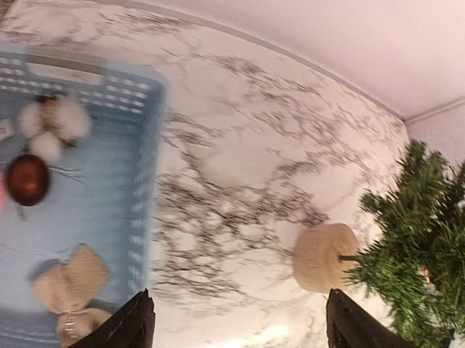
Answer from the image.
Between the tree and the stump, which has the smaller pixel column number, counting from the image's left edge: the stump or the tree?
The stump

Are both of these false from the camera's view: 'the tree is right of the gripper' and 'the gripper is left of the tree'?
No

From the camera's view, which way should the gripper move to reach the stump: right or left?
Right

